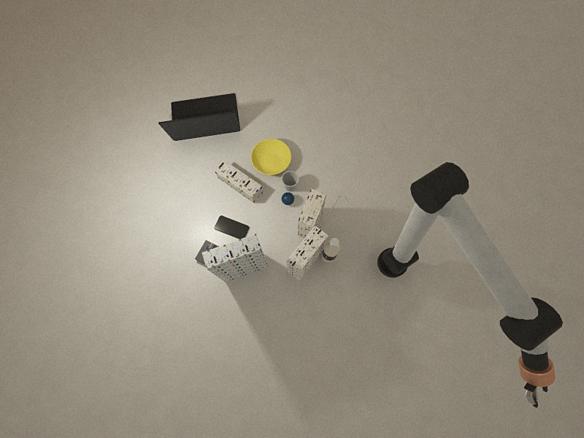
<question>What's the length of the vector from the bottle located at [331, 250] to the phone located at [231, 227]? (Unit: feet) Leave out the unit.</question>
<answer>1.5</answer>
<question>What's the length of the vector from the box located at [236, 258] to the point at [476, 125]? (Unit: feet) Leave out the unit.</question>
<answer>4.3</answer>
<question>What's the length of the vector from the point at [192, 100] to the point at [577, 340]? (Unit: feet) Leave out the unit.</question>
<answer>6.4</answer>
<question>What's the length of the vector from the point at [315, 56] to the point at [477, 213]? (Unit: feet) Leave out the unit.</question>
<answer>3.6</answer>
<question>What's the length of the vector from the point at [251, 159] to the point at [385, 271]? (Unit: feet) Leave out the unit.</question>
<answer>2.5</answer>
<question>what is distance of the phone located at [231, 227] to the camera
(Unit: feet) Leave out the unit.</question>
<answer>4.9</answer>
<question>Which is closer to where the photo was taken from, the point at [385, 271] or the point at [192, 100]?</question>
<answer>point at [385, 271]</answer>
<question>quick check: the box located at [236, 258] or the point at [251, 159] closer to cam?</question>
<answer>box located at [236, 258]</answer>
